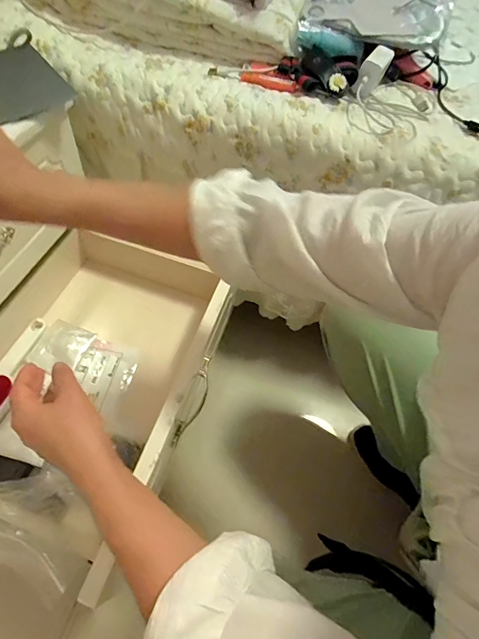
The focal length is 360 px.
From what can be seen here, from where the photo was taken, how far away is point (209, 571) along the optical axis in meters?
0.263

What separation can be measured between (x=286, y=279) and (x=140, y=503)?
0.742 ft

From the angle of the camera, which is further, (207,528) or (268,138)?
(207,528)

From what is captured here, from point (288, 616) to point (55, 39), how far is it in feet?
2.338

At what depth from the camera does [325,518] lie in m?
0.657

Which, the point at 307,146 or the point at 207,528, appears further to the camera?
the point at 207,528

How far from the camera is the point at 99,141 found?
538mm

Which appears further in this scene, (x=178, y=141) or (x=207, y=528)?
(x=207, y=528)

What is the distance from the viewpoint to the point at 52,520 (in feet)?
1.340

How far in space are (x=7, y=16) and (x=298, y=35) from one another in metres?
0.434

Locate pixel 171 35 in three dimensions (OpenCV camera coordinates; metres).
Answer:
(-0.108, -0.446, 0.521)

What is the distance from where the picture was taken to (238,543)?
0.282 metres

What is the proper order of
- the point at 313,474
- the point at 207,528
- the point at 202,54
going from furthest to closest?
the point at 313,474 → the point at 207,528 → the point at 202,54

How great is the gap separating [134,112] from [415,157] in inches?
15.78

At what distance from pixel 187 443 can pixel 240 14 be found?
0.704 meters

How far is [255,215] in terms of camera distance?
1.009ft

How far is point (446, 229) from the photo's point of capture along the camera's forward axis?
23.6cm

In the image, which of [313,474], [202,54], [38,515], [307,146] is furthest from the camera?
[313,474]

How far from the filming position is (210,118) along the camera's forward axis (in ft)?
1.603

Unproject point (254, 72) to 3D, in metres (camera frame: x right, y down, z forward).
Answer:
(0.022, -0.379, 0.520)

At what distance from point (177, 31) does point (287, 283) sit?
472mm

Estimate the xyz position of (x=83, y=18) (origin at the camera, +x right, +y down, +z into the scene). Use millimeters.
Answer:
(-247, -477, 514)

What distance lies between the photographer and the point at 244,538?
292 millimetres
